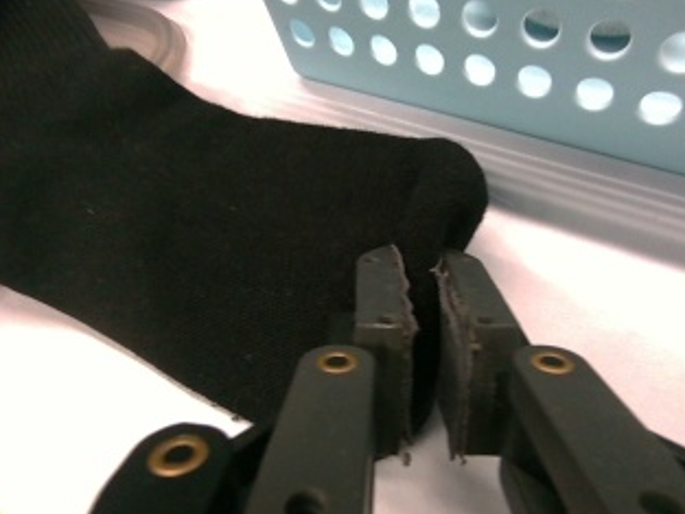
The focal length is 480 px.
1. please estimate depth for the spot at pixel 548,335
Round it.
The depth is 11 centimetres.
2. Compute the norm of the vector from the spot at pixel 222,176 to the spot at pixel 548,335. Round it.
About 10 centimetres.
3. is the spot at pixel 602,333 closer than 5.5 centimetres to the camera
no
4. depth of the spot at pixel 528,40
Round it.
I'd estimate 11 centimetres.
5. How far is the spot at pixel 222,176 from me, looking through this camera? Round it.
Close to 15 centimetres.
6. Please tell me the depth of the spot at pixel 215,40 as seen from the camera. Round it.
Somewhere near 20 centimetres.
